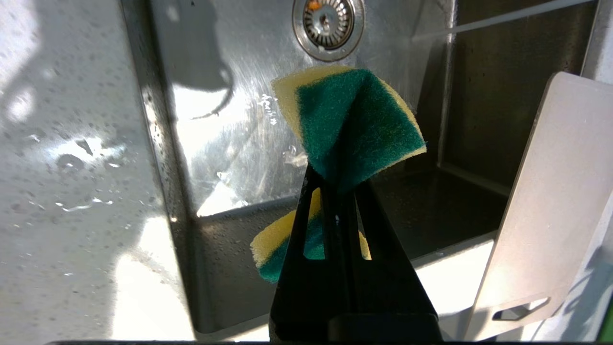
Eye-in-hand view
What depth does the camera see the yellow-and-green sponge seen at (352, 121) at? (Unit: centimetres)
Answer:
9.8
How far is the point at (592, 290) from me, looking through this camera? (Unit: centimetres)
Answer:
57.3
Next, the distance between the yellow-and-green sponge seen at (352, 121) and the point at (509, 238). (Unit: centimetres)
Answer:
40.2
What depth would a depth sensor at the camera report for the point at (509, 238)? (Unit: centimetres)
Answer:
39.9
